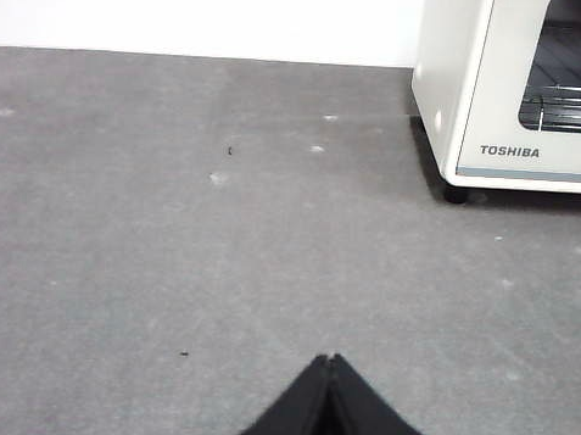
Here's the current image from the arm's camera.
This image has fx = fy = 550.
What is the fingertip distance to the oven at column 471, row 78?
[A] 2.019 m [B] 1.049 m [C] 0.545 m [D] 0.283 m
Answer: D
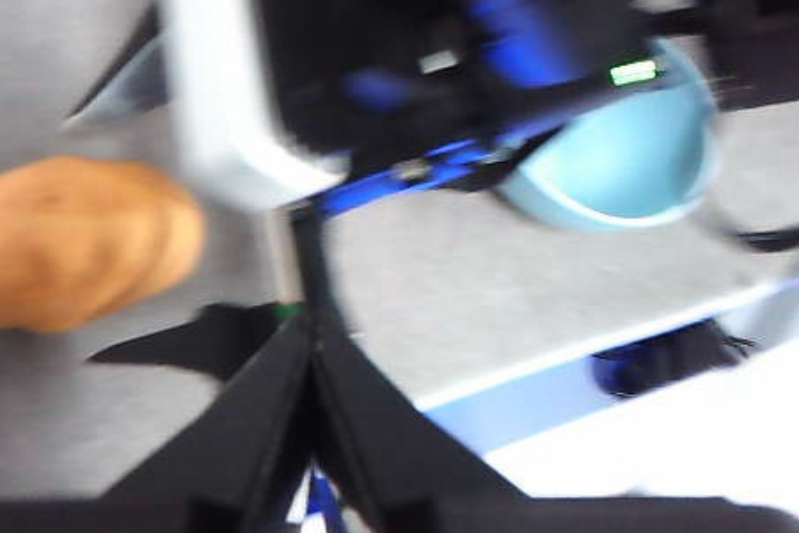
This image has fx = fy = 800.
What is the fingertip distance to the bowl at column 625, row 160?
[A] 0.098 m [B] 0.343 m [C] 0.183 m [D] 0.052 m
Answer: B
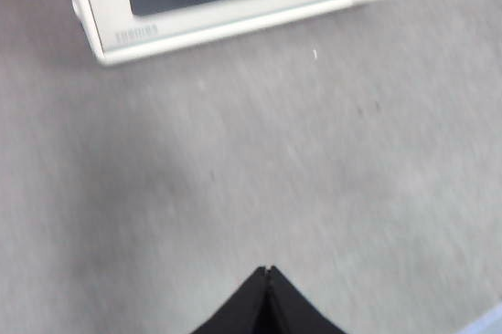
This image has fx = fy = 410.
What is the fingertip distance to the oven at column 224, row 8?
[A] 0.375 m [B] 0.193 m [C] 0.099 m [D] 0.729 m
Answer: A
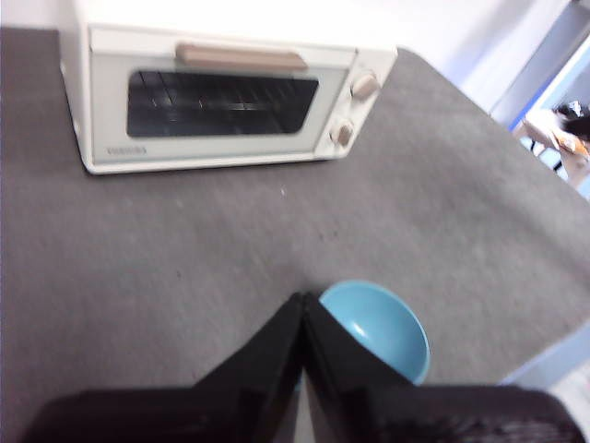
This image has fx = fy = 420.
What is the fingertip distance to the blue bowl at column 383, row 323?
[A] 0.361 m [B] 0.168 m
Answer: A
